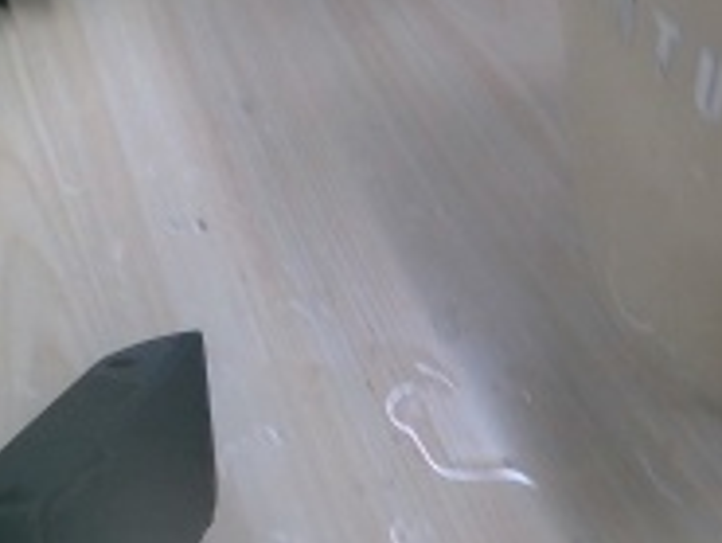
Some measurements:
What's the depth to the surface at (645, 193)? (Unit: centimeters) Roughly 16.3 cm
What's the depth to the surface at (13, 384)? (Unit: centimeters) Roughly 23.6 cm
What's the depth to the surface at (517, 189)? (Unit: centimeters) Roughly 24.3 cm
